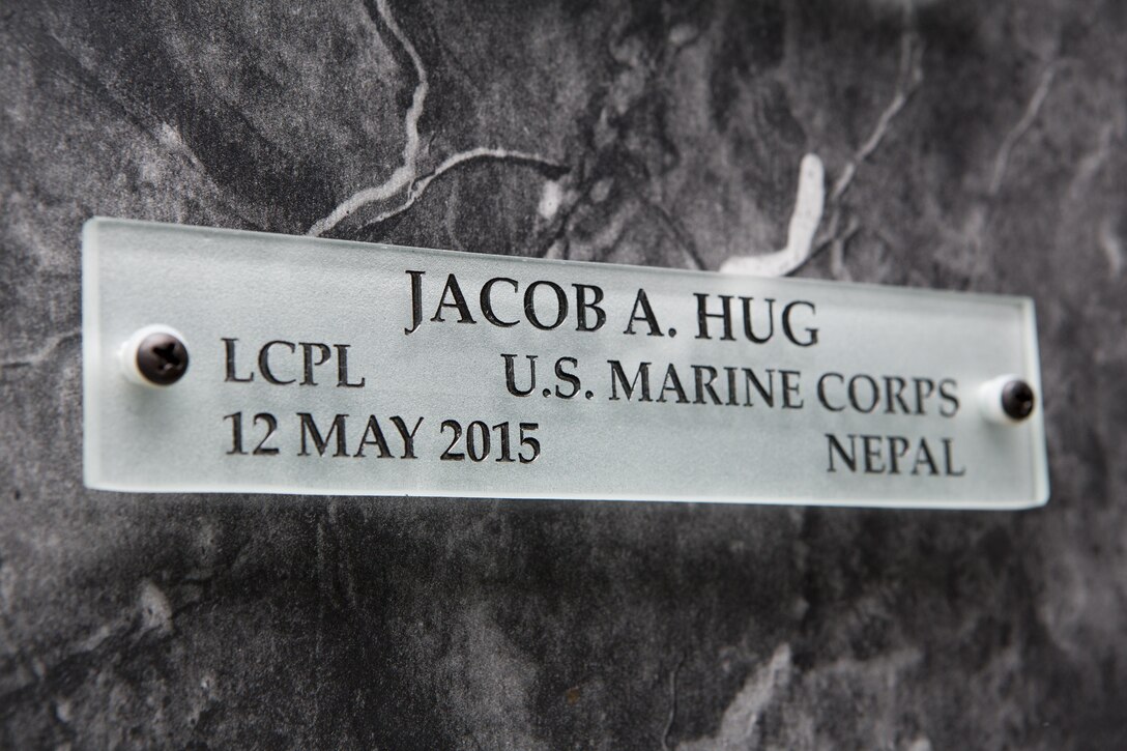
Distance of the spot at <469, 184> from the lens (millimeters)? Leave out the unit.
355

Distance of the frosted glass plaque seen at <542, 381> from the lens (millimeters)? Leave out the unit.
338

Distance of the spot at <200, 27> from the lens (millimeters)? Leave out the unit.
339

